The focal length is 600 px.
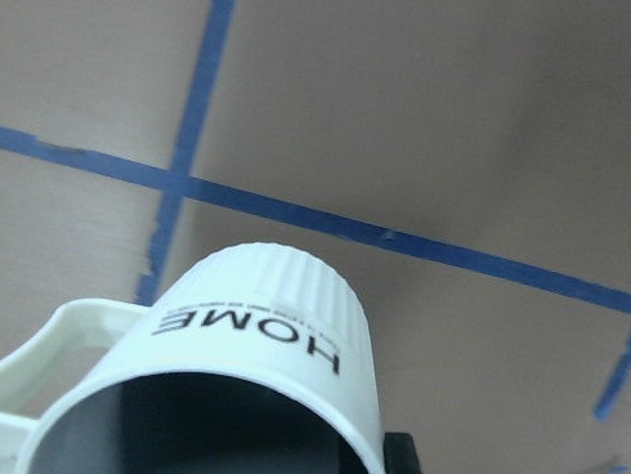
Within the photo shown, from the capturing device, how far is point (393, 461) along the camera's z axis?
13.8cm

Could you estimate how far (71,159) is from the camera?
273 mm

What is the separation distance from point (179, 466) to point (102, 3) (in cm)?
19.1

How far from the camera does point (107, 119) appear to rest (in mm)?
269

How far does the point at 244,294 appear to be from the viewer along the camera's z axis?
0.16m

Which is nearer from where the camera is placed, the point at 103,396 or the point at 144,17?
the point at 103,396

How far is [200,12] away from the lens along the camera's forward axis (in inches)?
10.22

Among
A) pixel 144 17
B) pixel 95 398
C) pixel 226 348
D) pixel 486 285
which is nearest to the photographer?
pixel 226 348

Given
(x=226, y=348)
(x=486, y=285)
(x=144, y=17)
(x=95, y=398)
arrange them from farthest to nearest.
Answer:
1. (x=486, y=285)
2. (x=144, y=17)
3. (x=95, y=398)
4. (x=226, y=348)

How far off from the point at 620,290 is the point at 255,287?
21.2 cm

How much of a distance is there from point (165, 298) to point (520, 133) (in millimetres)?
184

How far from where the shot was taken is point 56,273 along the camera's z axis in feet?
0.94

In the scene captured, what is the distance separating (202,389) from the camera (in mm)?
217

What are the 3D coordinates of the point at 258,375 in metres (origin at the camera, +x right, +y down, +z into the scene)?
(-0.012, 0.029, 0.125)

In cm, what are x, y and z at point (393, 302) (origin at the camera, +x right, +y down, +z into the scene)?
(3.8, 3.2, 29.1)

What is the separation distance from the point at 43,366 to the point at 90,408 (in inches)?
1.20

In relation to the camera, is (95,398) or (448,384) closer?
(95,398)

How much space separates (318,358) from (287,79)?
162mm

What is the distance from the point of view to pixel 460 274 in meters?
0.29

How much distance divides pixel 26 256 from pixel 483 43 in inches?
9.08

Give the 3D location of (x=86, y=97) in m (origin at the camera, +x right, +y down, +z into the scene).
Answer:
(-0.100, -0.061, 0.267)

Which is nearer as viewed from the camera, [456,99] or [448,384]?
[456,99]

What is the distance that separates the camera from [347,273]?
0.29 m
